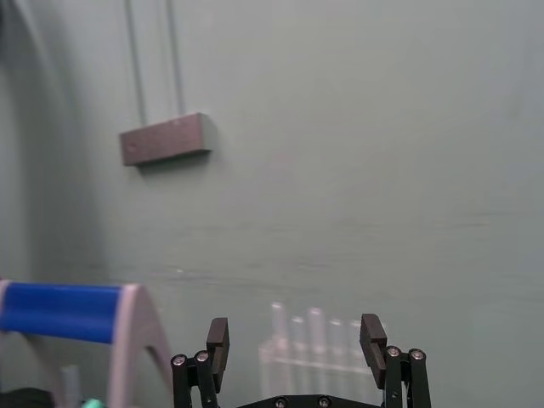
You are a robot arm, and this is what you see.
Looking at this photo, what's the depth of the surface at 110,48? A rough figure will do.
It's 91 centimetres away.
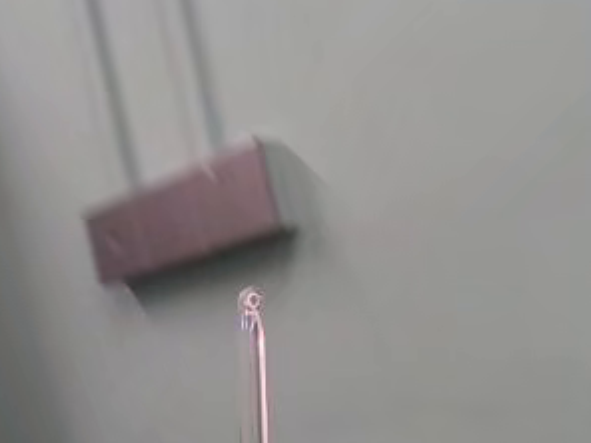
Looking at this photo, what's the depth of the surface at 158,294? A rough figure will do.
It's 88 centimetres away.
